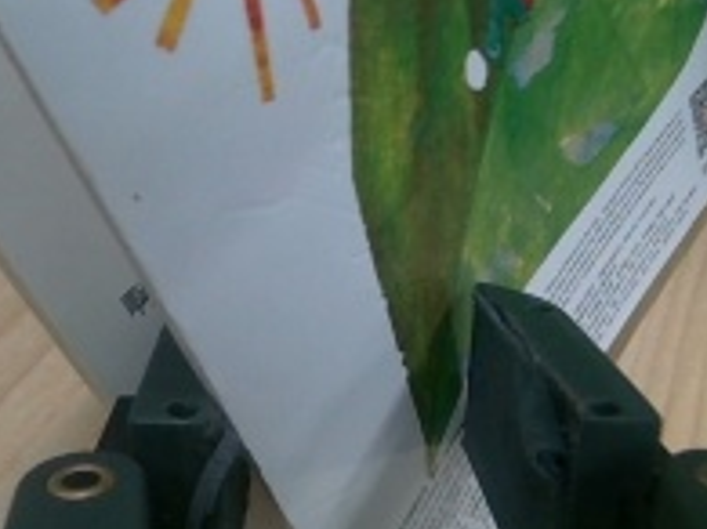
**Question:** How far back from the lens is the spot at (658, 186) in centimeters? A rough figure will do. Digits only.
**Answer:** 16

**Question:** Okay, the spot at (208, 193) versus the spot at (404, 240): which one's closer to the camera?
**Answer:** spot at (208, 193)

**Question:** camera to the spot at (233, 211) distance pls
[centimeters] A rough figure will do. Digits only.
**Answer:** 7

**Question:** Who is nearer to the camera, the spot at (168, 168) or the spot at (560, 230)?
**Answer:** spot at (168, 168)

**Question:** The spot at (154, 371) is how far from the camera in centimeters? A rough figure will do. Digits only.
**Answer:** 8

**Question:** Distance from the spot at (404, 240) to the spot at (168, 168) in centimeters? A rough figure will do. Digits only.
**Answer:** 3

